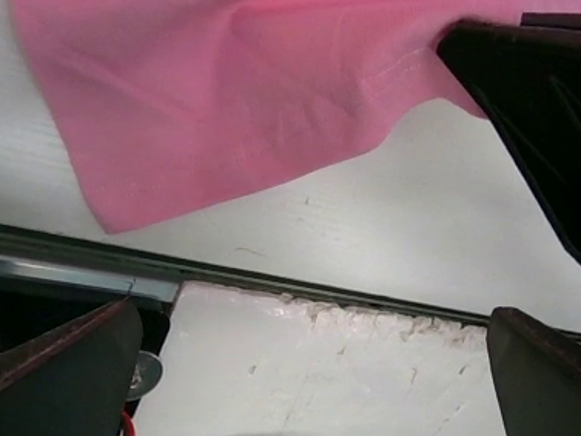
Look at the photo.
| viewer distance to the surface at column 321, row 365 (inches) | 13 |
| estimated 3D distance, the surface at column 26, row 156 to the surface at column 503, row 97 (inches) | 7 |
| measured distance the surface at column 71, row 318 to the surface at column 256, row 3 (inches) | 6 |
| true distance the surface at column 47, row 307 to the surface at column 466, row 50 (inches) | 8 |
| the surface at column 256, row 3 z distance from camera (inches) | 9 |
| sensor-to-surface at column 503, row 97 distance (inches) | 7 |
